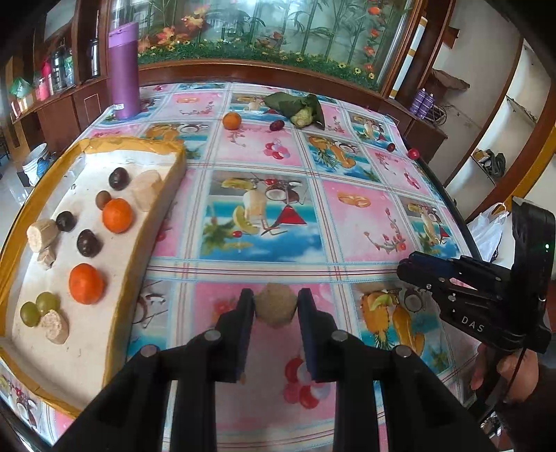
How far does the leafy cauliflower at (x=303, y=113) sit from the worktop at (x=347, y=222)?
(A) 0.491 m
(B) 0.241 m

(B)

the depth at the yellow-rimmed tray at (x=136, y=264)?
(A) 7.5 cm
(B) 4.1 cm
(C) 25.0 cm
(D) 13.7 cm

(D)

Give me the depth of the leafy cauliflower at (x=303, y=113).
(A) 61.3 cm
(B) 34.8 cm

(B)

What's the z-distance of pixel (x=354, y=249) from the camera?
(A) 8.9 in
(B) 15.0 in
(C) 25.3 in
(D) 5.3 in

(A)

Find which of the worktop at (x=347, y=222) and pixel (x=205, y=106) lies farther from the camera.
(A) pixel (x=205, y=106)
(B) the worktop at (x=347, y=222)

(A)

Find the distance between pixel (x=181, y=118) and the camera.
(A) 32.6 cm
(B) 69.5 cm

(A)

